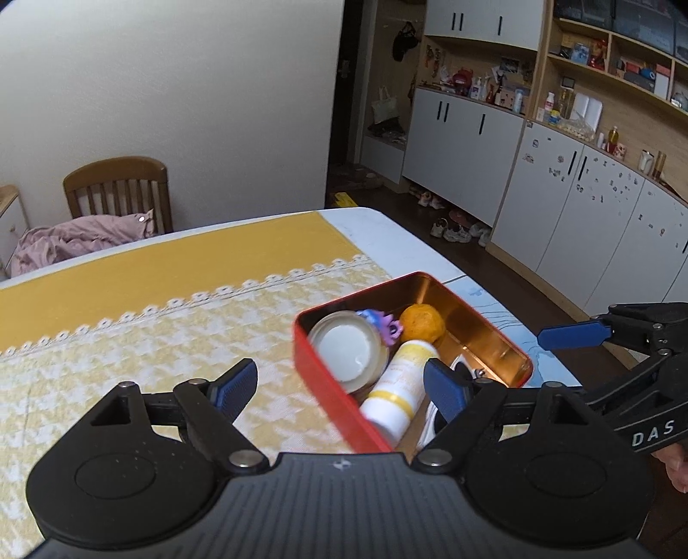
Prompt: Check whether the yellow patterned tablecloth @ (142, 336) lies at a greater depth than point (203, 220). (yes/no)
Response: no

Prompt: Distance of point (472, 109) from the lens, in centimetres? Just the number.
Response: 180.6

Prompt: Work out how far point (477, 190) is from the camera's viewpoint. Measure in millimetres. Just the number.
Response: 2008

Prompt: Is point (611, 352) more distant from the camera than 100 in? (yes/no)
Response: no

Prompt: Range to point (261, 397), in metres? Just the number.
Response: 0.296

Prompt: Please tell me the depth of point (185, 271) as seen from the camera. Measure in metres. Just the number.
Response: 0.431

